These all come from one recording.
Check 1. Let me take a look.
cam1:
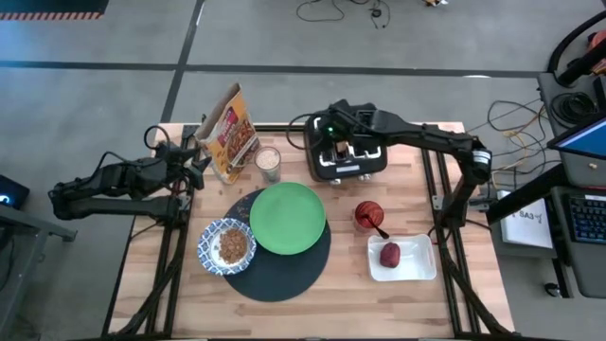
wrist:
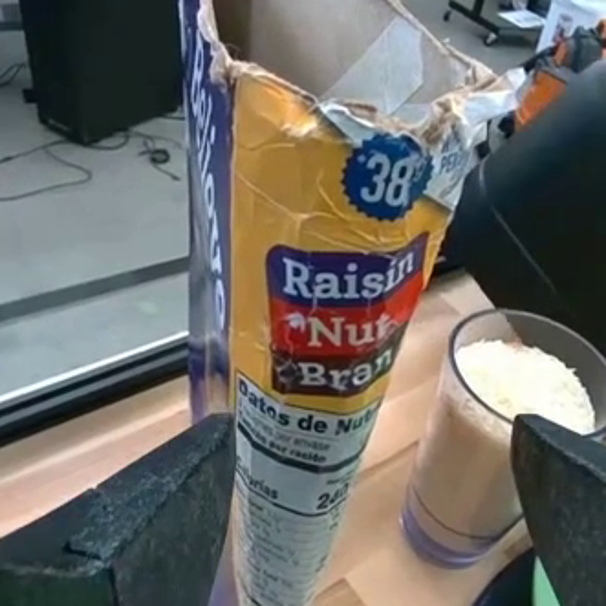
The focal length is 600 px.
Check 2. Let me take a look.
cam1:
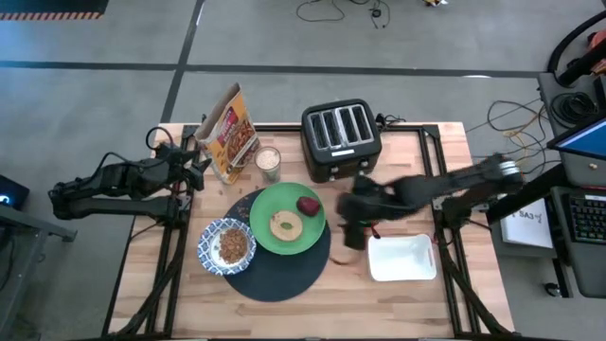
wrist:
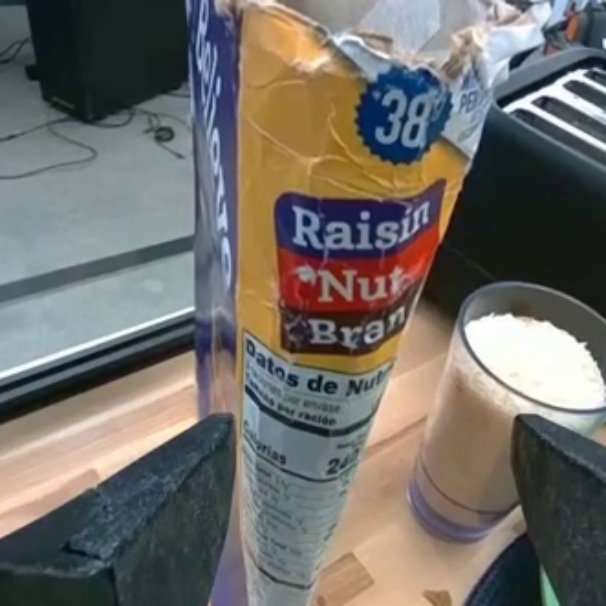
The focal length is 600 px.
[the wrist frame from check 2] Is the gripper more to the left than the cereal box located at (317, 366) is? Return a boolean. False
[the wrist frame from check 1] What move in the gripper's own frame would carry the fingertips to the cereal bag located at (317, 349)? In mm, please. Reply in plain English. Relative to the gripper's fingertips, the cereal bag located at (317, 349) is positioned 11 mm to the left, 20 mm up and 5 mm back.
